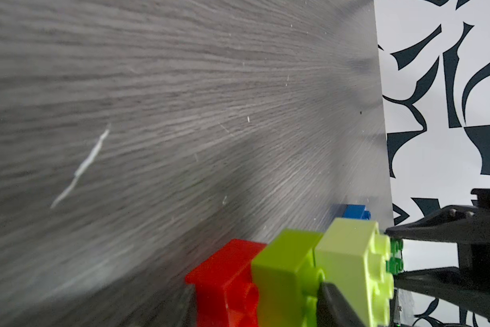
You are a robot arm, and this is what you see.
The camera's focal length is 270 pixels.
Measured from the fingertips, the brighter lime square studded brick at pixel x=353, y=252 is 4.0 cm away.
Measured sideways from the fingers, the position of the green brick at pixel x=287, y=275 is 1.3 cm to the right.
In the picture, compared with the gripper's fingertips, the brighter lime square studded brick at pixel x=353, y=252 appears higher.
